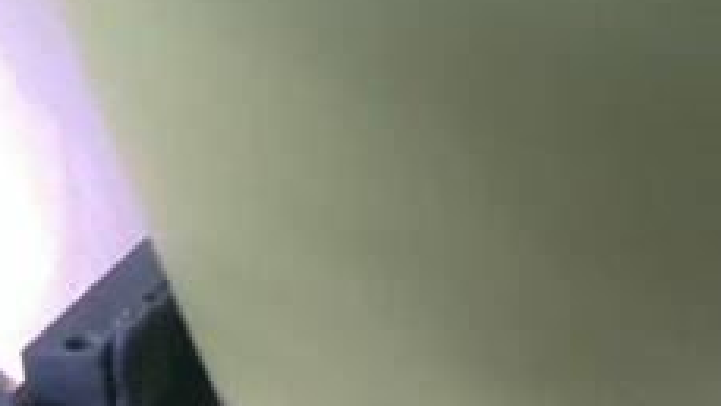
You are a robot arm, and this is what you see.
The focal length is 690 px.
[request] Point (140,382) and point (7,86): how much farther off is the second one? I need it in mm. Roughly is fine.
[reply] 27
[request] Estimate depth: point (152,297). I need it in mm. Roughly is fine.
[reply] 77
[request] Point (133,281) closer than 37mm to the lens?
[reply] No.
